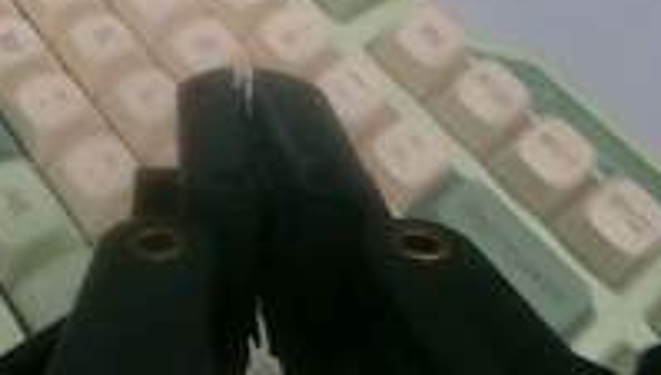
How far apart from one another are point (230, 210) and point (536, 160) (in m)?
0.105

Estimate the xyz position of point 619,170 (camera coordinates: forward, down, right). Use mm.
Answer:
(175, -4, 62)

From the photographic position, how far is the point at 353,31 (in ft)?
0.601

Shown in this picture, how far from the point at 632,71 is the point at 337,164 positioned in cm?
20.1

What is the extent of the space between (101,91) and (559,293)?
0.102 metres

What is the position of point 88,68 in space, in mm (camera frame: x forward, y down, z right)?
(152, -26, -53)

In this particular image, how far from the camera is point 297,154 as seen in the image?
8.6 cm

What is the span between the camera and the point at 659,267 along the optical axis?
173 mm

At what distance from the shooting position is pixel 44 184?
5.39 inches

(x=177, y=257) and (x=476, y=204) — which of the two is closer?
(x=177, y=257)

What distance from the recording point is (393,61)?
0.583ft

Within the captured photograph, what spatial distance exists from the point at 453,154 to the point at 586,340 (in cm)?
4.5

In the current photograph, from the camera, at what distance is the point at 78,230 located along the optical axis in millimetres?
136

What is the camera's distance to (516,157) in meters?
0.169

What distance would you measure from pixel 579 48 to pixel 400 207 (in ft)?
0.425

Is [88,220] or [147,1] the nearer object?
[88,220]

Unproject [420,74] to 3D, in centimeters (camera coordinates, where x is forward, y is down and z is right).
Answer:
(17.5, -2.7, 2.0)

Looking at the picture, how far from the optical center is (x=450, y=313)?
0.067 metres

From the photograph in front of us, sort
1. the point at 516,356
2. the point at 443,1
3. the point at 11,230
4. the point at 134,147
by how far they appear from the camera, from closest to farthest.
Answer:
1. the point at 516,356
2. the point at 11,230
3. the point at 134,147
4. the point at 443,1

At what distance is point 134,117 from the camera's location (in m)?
0.149

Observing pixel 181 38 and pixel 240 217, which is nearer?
pixel 240 217

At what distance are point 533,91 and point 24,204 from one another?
0.391ft

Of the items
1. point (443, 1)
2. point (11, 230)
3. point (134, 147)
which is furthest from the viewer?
point (443, 1)
